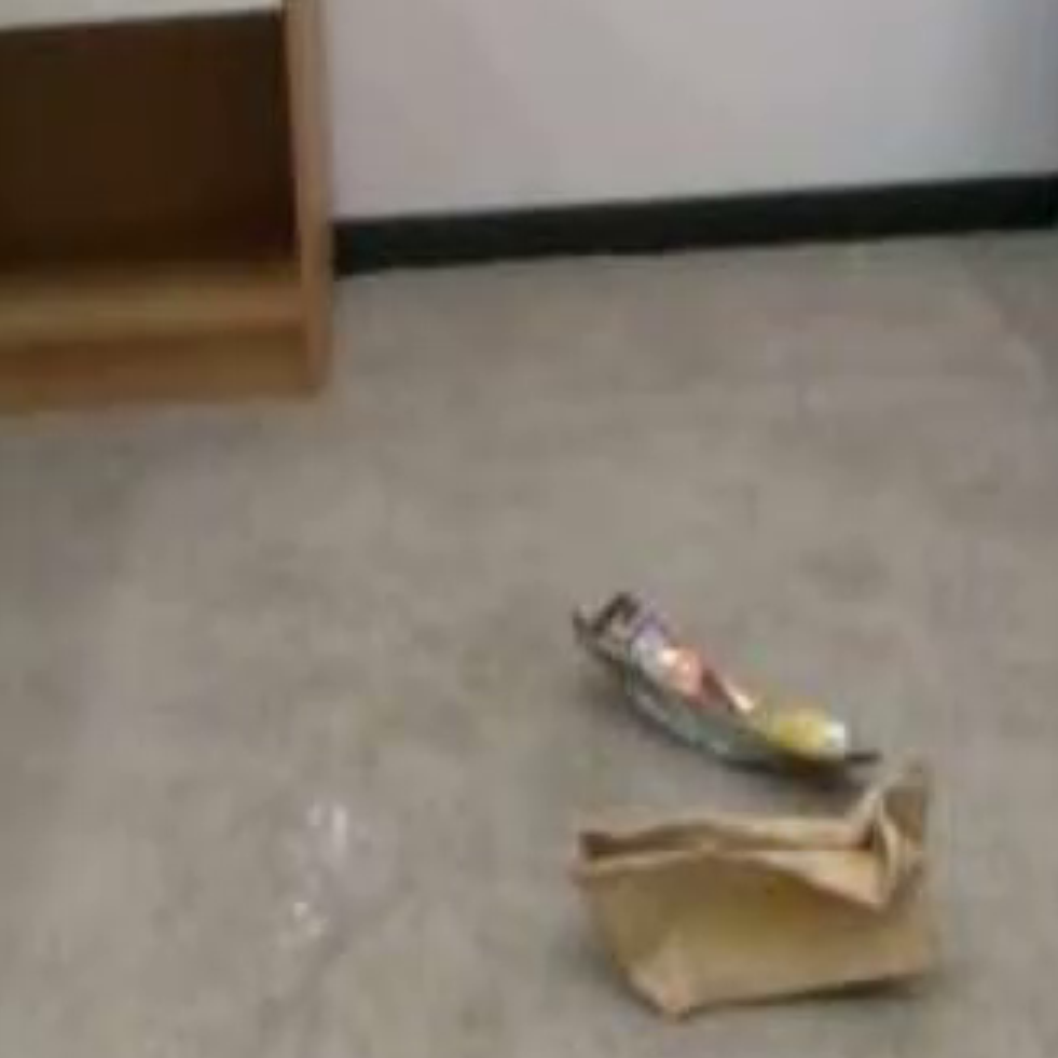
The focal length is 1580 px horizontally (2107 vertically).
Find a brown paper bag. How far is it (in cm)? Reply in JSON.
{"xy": [719, 910], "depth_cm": 79.4}
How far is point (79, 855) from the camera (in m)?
0.923
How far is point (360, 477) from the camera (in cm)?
134.6
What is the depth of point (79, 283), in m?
1.583
